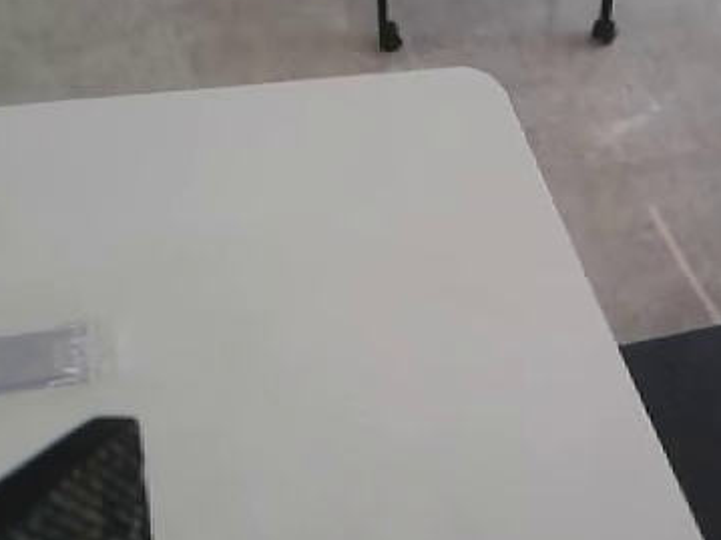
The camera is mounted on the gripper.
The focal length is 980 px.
How far does the spot at pixel (x=225, y=454) lie from the point of view of this shot? Round it.

~0.52 m

How far is the spot at pixel (x=326, y=233) from where the picture was taken? Round it.

~0.62 m

Depth reading at the spot at pixel (x=7, y=504)? Round it.

~0.10 m

Give me the range from the camera to the spot at pixel (x=233, y=195). Round it.

~0.64 m

How far does the spot at pixel (x=7, y=71) lie from the point of view of this shot? Round it.

~1.98 m

depth from camera for the spot at pixel (x=33, y=1)
Round it.

~2.12 m

